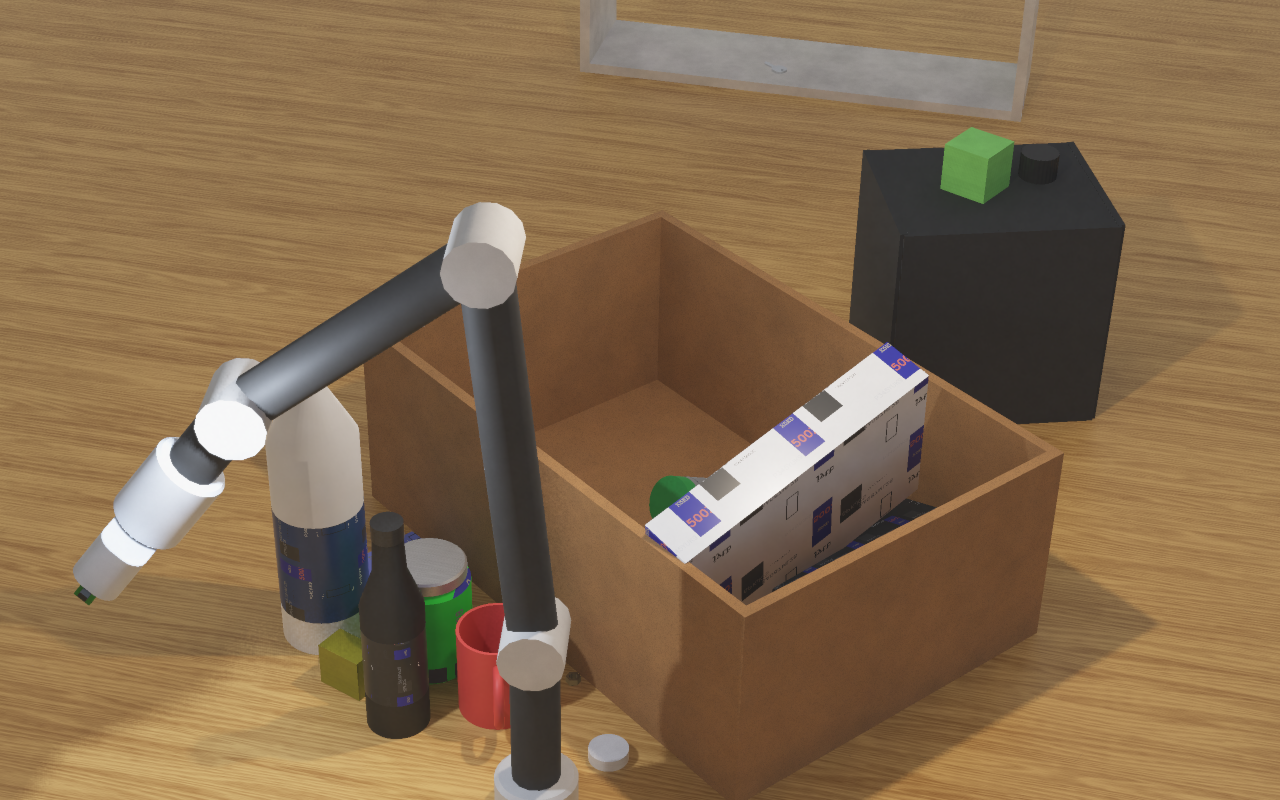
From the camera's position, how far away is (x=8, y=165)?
2.96 metres

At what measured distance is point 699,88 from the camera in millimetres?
3195

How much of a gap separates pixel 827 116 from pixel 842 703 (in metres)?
1.34

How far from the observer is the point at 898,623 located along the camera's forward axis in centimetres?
198.1

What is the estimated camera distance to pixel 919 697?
206.4 cm

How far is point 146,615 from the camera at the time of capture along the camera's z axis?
215.5cm

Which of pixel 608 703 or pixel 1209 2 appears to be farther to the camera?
pixel 1209 2

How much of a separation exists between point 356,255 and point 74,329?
372 millimetres

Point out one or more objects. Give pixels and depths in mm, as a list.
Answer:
- box (805, 481): 1947 mm
- cap (608, 752): 1982 mm

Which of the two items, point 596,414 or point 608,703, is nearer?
point 608,703

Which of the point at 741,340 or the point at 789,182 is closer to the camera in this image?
the point at 741,340

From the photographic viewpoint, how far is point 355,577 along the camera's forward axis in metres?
2.08

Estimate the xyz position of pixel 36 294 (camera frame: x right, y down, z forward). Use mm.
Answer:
(-750, -131, 2671)

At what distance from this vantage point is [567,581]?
204.7 cm

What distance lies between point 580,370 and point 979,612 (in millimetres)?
589

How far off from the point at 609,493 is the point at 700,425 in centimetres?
16.8

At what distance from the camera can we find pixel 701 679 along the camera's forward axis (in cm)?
191.3

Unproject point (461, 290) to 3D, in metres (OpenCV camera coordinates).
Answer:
(-0.134, -0.082, 1.615)
